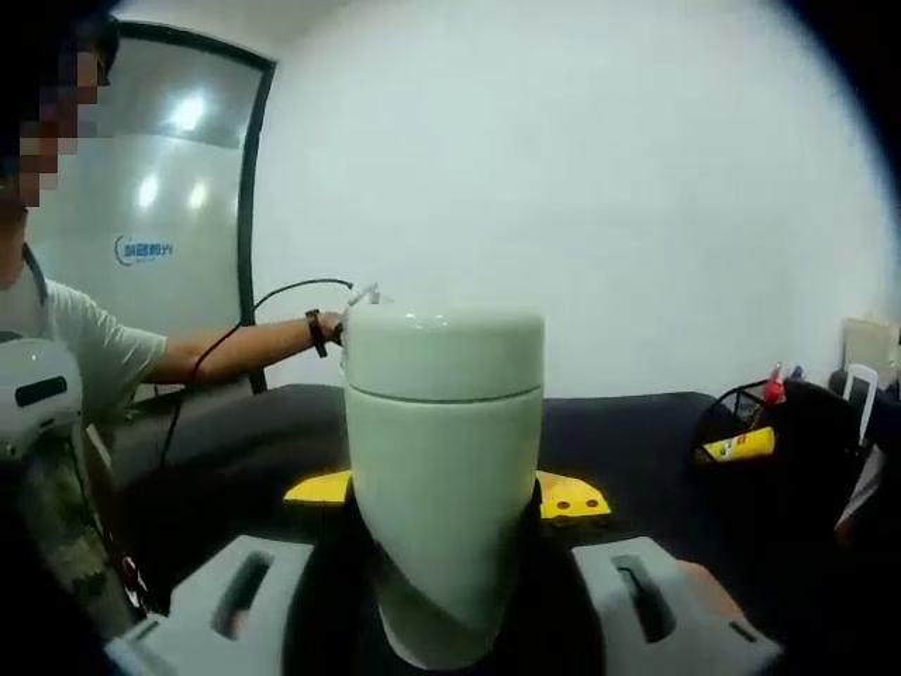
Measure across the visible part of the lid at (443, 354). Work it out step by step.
True span ≈ 2.0 cm
Edge pixels: (441, 400), (445, 310)
Span in the image = sqrt((445 - 441)^2 + (400 - 310)^2) = 90 px
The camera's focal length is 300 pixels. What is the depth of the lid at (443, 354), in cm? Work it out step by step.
Depth = focal length * true span / span in the image = 300 * 2.0 / 90 = 6.7 cm
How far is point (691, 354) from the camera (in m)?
0.459
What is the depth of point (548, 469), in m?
0.334
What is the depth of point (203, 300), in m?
0.786
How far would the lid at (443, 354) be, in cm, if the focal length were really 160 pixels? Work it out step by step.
Depth = focal length * true span / span in the image = 160 * 2.0 / 90 = 3.6 cm
